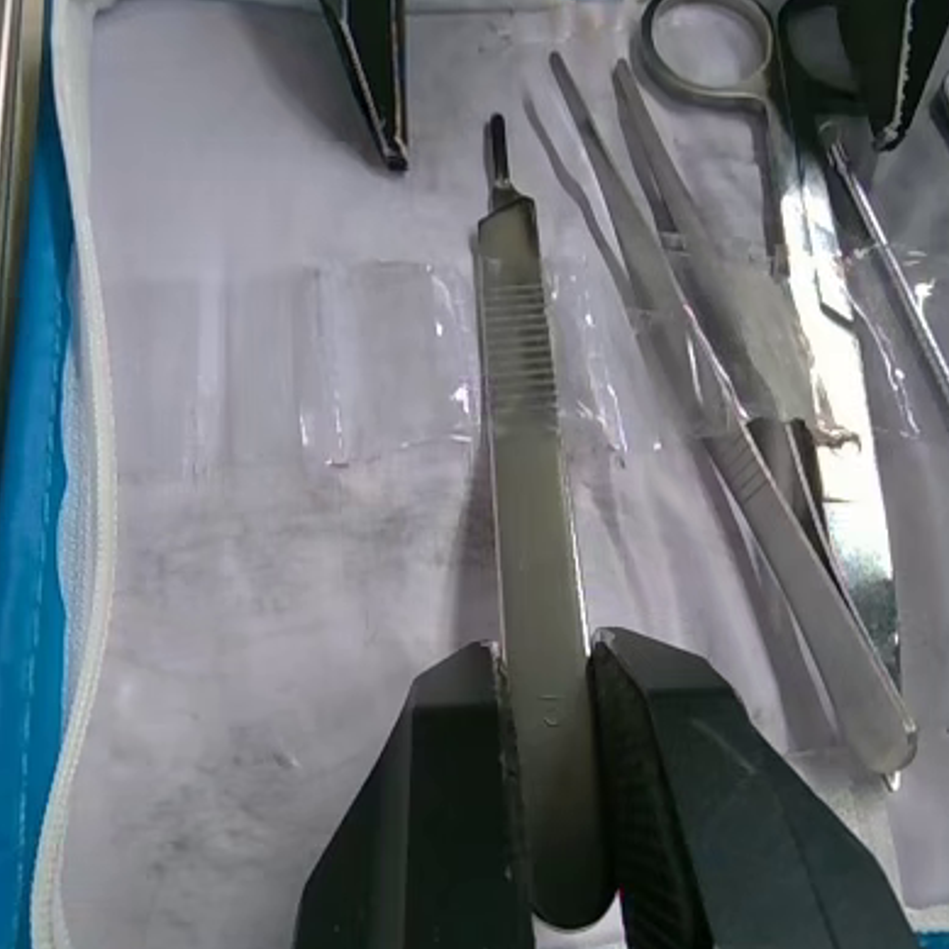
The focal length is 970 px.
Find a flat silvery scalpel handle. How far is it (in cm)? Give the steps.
Pixel: (520, 425)
Edge pixels: (492, 526), (573, 519)
Apparent span = sqrt((573 - 492)**2 + (526 - 519)**2) = 81 px
Real span ~ 1.0 cm
Depth = focal length * real span / apparent span = 970 * 1.0 / 81 = 12.0 cm
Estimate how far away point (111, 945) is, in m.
0.110
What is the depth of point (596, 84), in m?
0.165
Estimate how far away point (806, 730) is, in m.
0.124
